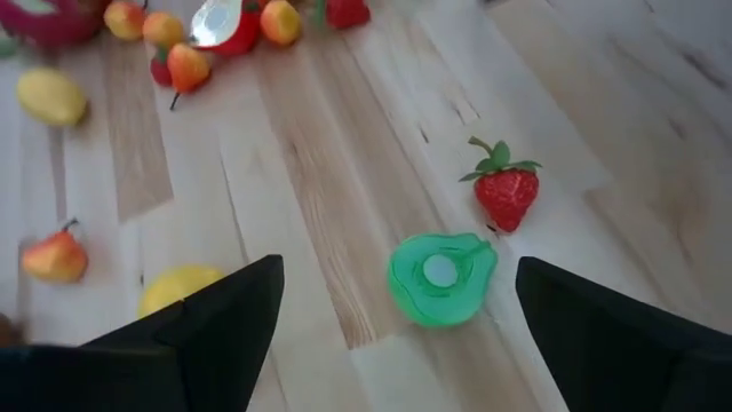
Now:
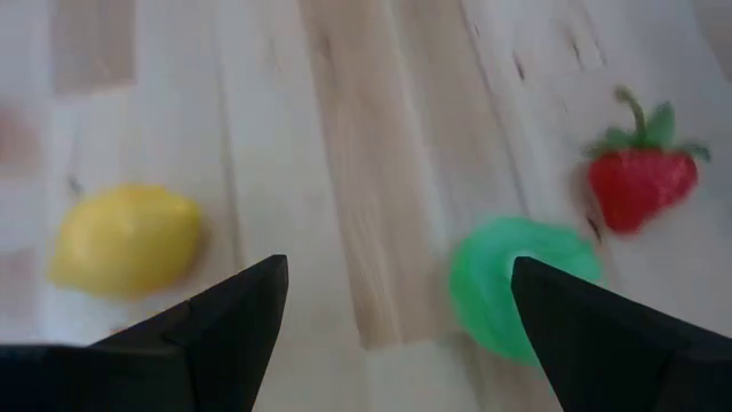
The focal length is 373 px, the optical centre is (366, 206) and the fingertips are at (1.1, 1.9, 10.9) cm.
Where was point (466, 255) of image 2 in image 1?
[394, 265]
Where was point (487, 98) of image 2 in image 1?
[405, 158]
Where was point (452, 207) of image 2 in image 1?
[393, 237]
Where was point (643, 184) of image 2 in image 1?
[501, 195]
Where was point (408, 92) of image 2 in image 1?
[352, 166]
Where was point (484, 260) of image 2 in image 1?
[407, 265]
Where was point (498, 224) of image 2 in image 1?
[414, 241]
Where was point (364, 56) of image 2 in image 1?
[319, 149]
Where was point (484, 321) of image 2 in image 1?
[414, 307]
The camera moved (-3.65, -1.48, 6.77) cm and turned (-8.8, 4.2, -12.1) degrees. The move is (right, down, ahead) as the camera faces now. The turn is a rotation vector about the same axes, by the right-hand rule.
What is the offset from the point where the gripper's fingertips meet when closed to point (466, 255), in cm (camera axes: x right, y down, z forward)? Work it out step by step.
Match in image 1: (394, 265)
Lens distortion: small
Corrected for the turn = (394, 265) rotated by (8.8, -4.2, 12.1) degrees = (360, 209)
Disparity in x = 360 - 466 = -106 px
Pixels from centre = 360 - 366 = -6 px
Depth = (focal length * move right - pixels from centre * move ahead) / disparity = (373 * (-3.65) - (-6) * 6.77) / (-106) = (-1361.45 - (-40.62)) / (-106) = -1320.83 / (-106) = 12.5 cm
Right of the camera = (x - centre x) * depth / focal length = (466 - 366) * 12.5 / 373 = 3.4 cm
Down from the camera = (y - centre y) * depth / focal length = (255 - 206) * 12.5 / 373 = 1.6 cm
From the fingertips = (right, down, depth) - fingertips = (3.4, 1.6, 12.5) - (1.1, 1.9, 10.9) = (2.3, -0.3, 1.6) cm
If I closed now, would that point be between the fingertips? no
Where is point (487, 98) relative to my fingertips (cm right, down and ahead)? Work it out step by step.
Match in image 1: (405, 158)
Lens distortion: small
Corrected for the turn = (405, 158) rotated by (8.8, -4.2, 12.1) degrees = (394, 106)
Disparity in x = 394 - 487 = -93 px
Pixels from centre = 394 - 366 = 28 px
Depth = (focal length * move right - pixels from centre * move ahead) / disparity = (373 * (-3.65) - 28 * 6.77) / (-93) = (-1361.45 - 189.56) / (-93) = -1551.01 / (-93) = 16.7 cm
Right of the camera = (x - centre x) * depth / focal length = (487 - 366) * 16.7 / 373 = 5.4 cm
Down from the camera = (y - centre y) * depth / focal length = (98 - 206) * 16.7 / 373 = -4.8 cm
From the fingertips = (right, down, depth) - fingertips = (5.4, -4.8, 16.7) - (1.1, 1.9, 10.9) = (4.3, -6.7, 5.8) cm
If I closed now, would that point be between the fingertips? no
